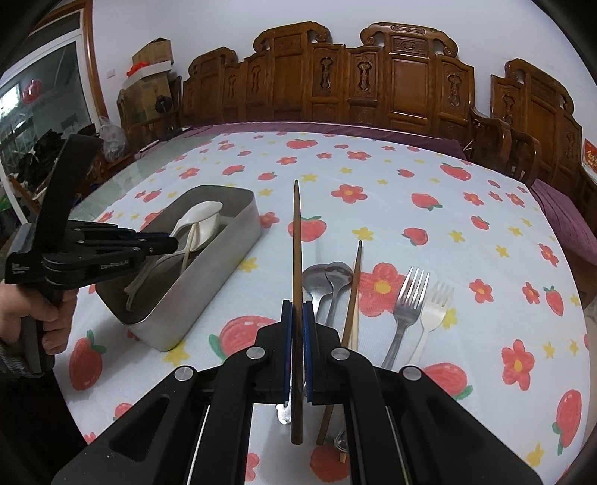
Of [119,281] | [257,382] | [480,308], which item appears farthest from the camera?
[119,281]

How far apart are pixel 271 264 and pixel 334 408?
16.4 cm

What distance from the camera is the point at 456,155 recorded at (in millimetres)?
737

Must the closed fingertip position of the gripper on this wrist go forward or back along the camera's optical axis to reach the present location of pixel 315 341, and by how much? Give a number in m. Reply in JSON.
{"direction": "back", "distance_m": 0.041}

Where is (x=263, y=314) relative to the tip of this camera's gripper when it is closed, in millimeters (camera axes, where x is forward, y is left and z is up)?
(82, 33, -23)

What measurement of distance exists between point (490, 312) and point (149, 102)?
225.2cm

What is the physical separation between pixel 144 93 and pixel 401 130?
193.8 cm

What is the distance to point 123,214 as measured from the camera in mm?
402

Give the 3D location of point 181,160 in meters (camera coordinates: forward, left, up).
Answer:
(0.591, 0.348, 0.275)

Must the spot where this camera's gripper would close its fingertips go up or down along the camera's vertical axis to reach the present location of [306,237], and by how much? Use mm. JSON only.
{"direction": "up", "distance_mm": 54}

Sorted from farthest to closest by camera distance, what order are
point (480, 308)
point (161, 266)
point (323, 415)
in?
point (161, 266) → point (480, 308) → point (323, 415)

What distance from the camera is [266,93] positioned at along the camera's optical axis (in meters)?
1.21

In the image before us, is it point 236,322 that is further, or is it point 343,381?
point 236,322

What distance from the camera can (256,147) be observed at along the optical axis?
0.56 metres

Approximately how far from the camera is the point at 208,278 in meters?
0.21

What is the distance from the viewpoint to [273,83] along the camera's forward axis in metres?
1.16

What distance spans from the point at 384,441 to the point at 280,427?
13.2cm

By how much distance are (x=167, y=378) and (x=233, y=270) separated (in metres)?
0.20

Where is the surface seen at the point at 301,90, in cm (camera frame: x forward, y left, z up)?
(111.0, -2.5, 94.4)

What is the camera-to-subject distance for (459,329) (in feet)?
0.56

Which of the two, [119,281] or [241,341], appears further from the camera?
[119,281]

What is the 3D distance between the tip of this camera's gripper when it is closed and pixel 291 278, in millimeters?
111

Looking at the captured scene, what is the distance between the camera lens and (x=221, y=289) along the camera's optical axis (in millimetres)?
237

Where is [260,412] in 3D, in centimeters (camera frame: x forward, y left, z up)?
(14.5, 2.9, -12.4)

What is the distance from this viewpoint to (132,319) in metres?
0.21

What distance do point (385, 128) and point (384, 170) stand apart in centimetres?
83.8

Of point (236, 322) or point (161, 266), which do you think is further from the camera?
point (161, 266)
